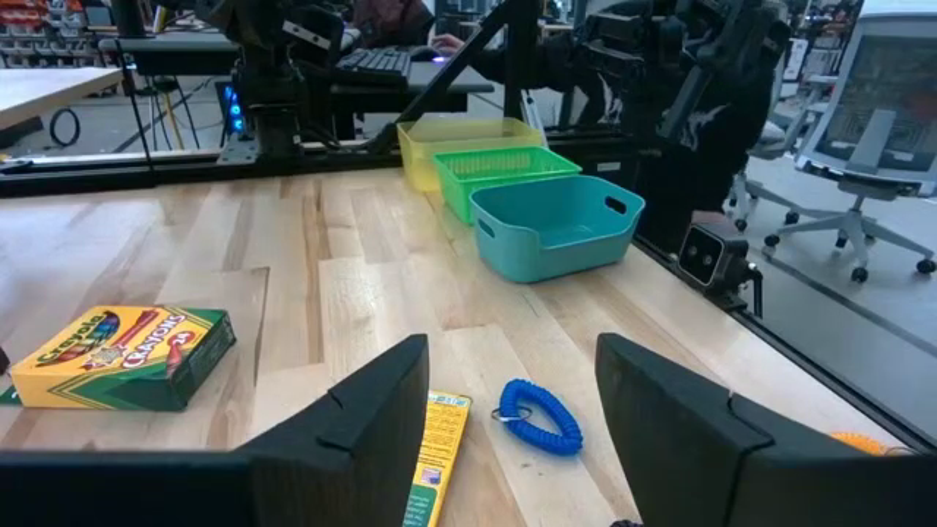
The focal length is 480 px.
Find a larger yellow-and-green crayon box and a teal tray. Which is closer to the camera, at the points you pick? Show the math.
Larger yellow-and-green crayon box: at (132, 357), depth: about 28.8 cm
Teal tray: at (554, 224), depth: about 50.4 cm
Compare the depths: 28.8 < 50.4
Answer: larger yellow-and-green crayon box
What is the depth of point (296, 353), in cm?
33.3
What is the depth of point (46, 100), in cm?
39.7
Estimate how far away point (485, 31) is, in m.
0.67
